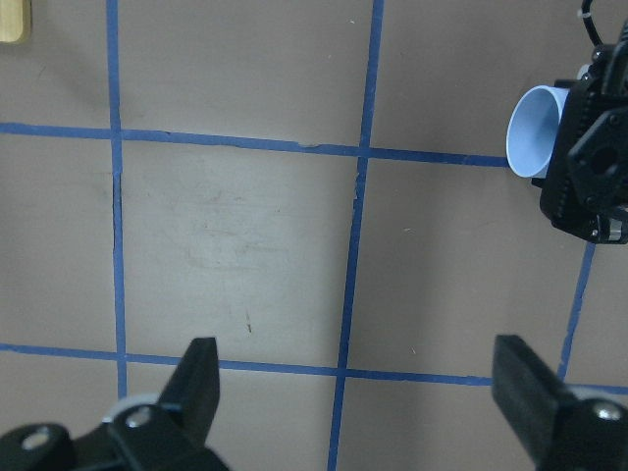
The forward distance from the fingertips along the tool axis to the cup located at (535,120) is 29 centimetres.
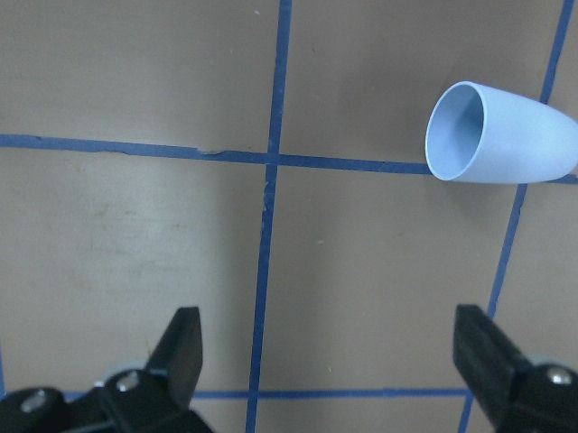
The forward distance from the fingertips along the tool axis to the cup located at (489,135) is 16 centimetres.
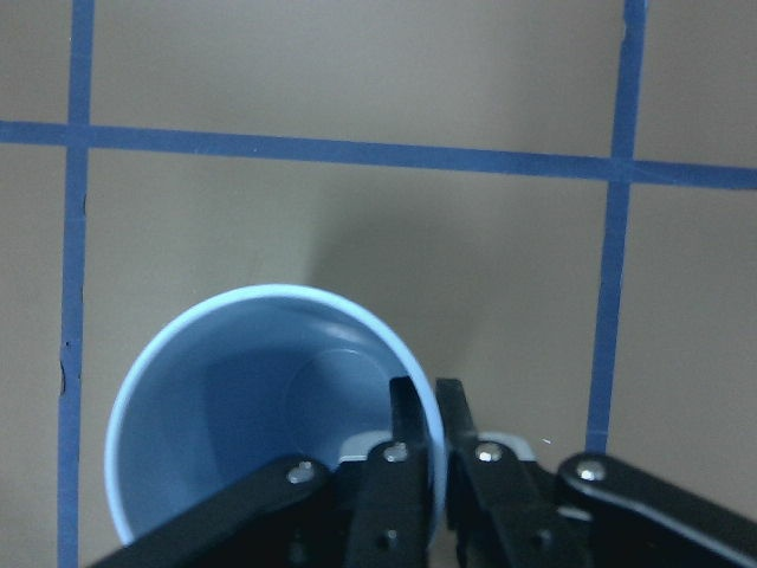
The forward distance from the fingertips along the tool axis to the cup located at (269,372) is 5 centimetres.
